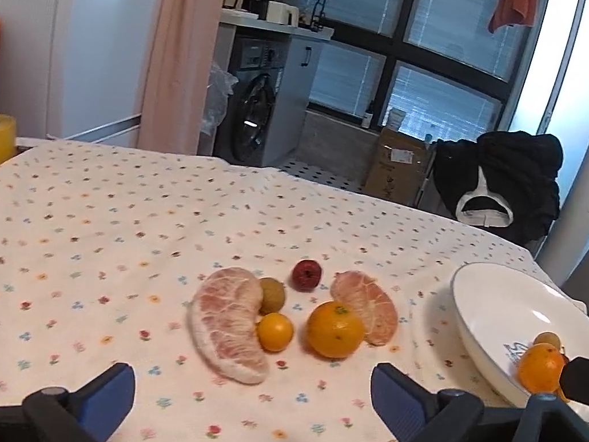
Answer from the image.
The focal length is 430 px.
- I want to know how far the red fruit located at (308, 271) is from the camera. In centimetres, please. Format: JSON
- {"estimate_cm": 33.3}
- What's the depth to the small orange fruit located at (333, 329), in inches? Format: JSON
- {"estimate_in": 10.5}
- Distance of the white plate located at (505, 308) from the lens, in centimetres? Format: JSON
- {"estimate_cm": 36.0}
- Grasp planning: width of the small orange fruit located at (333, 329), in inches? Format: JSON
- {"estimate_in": 1.5}
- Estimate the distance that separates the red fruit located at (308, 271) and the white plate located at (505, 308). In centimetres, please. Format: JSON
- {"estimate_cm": 20.5}
